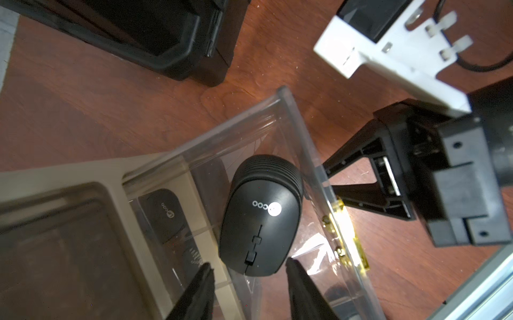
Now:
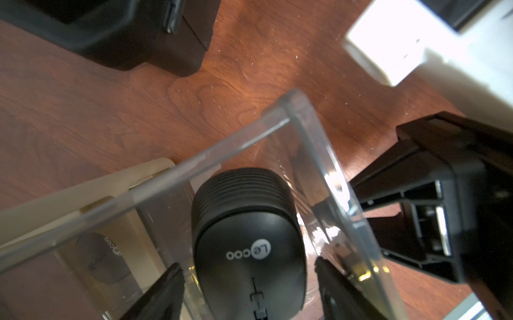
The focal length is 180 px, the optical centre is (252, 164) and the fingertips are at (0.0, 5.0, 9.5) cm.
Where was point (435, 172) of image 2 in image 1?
[378, 131]
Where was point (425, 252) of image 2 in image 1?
[385, 197]
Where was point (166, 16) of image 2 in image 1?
[207, 47]
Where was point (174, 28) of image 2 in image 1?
[211, 54]
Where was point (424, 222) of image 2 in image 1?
[383, 174]
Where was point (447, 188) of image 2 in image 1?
[387, 142]
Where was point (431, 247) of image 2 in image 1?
[388, 192]
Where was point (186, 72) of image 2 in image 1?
[214, 84]
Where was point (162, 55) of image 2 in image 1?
[199, 72]
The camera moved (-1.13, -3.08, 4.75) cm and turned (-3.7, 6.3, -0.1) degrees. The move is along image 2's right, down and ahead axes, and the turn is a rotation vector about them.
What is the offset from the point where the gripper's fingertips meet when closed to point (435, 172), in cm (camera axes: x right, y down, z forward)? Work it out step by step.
In image 1: (378, 131)
Lens distortion: small
Without the rotation = (378, 131) rotated by (3.7, -6.3, 0.1) degrees = (352, 122)
Shift in x = 352 − 435 = -83 px
Pixels from centre = 352 − 252 = 100 px
Depth = (focal length × move right − pixels from centre × move ahead) ÷ shift = (180 × (-1.13) − 100 × 4.75) ÷ (-83) = (-203.4 − 475) ÷ (-83) = -678.4 ÷ (-83) = 8.2 cm
Right of the camera = (x − centre x) × depth ÷ focal length = (435 − 252) × 8.2 ÷ 180 = 8.3 cm
Down from the camera = (y − centre y) × depth ÷ focal length = (172 − 164) × 8.2 ÷ 180 = 0.4 cm
Offset = (right, down, depth) − fingertips = (8.3, 0.4, 8.2) − (0.0, 5.0, 9.5) = (8.3, -4.6, -1.3) cm
Would the fingertips close on that exact spot? no
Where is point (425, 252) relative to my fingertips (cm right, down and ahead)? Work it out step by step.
In image 1: (385, 197)
Lens distortion: small
Without the rotation = (385, 197) rotated by (3.7, -6.3, 0.1) degrees = (356, 183)
Shift in x = 356 − 425 = -69 px
Pixels from centre = 356 − 252 = 104 px
Depth = (focal length × move right − pixels from centre × move ahead) ÷ shift = (180 × (-1.13) − 104 × 4.75) ÷ (-69) = (-203.4 − 494) ÷ (-69) = -697.4 ÷ (-69) = 10.1 cm
Right of the camera ≈ 9.8 cm
Down from the camera ≈ 4.6 cm
Offset = (right, down, depth) − fingertips = (9.8, 4.6, 10.1) − (0.0, 5.0, 9.5) = (9.8, -0.4, 0.6) cm
Would the fingertips close on that exact spot? no
